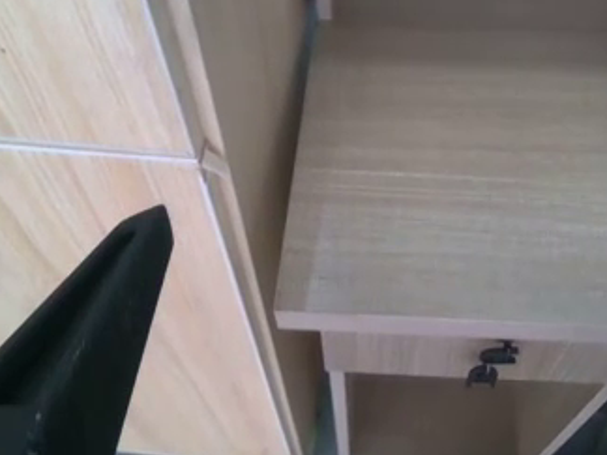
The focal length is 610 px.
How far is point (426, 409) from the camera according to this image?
0.98m

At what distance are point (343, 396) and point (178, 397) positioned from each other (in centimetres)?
21.3

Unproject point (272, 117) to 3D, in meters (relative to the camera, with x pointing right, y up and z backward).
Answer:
(-0.025, 0.091, -0.527)

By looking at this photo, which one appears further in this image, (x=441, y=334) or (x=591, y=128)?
(x=591, y=128)

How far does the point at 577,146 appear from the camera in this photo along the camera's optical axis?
0.52 metres

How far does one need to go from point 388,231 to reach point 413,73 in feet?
0.59

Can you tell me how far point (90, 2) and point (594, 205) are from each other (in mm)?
386

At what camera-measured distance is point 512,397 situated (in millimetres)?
980

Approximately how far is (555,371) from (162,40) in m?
0.42

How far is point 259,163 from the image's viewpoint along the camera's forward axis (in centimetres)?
49.9

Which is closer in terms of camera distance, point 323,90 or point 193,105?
point 193,105

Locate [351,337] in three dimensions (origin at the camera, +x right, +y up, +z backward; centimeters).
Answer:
(3.9, -9.0, -50.2)

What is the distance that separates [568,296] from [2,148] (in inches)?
15.40

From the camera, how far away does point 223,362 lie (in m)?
0.65

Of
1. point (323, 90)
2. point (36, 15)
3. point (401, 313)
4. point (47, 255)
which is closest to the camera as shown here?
point (36, 15)

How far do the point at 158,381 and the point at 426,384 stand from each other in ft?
1.54

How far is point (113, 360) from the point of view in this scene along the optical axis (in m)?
0.10

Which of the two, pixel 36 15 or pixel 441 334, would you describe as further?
pixel 441 334

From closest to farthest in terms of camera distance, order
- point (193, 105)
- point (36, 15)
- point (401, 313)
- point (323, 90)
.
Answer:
1. point (36, 15)
2. point (193, 105)
3. point (401, 313)
4. point (323, 90)

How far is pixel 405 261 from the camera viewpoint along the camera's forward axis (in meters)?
0.46

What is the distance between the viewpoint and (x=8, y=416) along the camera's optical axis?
81mm

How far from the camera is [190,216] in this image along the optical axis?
1.430 ft

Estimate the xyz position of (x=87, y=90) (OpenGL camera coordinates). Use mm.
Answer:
(-116, 73, -350)
